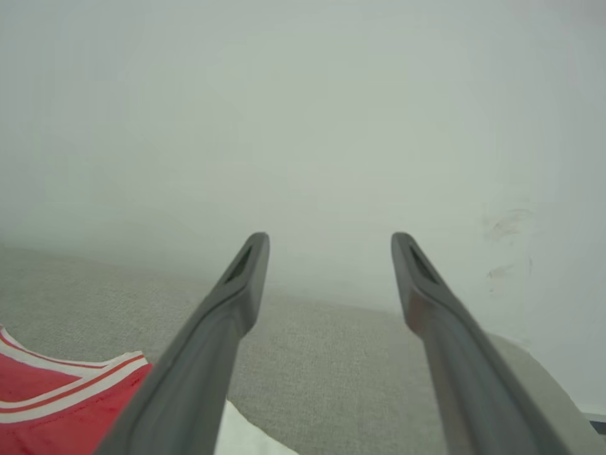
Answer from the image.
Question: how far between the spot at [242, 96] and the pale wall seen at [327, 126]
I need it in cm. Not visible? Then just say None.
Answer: 14.9 cm

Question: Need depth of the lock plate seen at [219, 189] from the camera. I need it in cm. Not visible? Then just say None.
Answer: None

